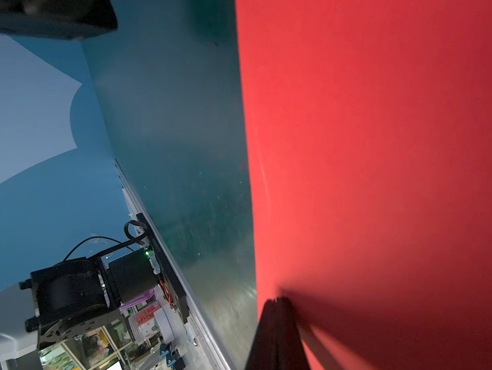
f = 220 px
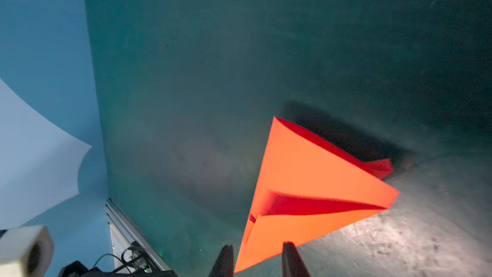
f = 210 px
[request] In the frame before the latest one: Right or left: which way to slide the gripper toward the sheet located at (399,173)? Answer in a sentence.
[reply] Relative to the end effector, the sheet located at (399,173) falls on the right.
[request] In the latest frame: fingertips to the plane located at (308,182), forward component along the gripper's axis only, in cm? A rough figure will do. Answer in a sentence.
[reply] Ignoring sideways offset, the plane located at (308,182) is ahead of the fingertips along the gripper's pointing direction by 6 cm.
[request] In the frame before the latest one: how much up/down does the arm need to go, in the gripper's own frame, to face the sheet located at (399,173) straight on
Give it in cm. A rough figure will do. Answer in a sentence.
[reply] For the arm to point straight at the sheet located at (399,173), its up/down shift in the gripper's own frame is 7 cm up.
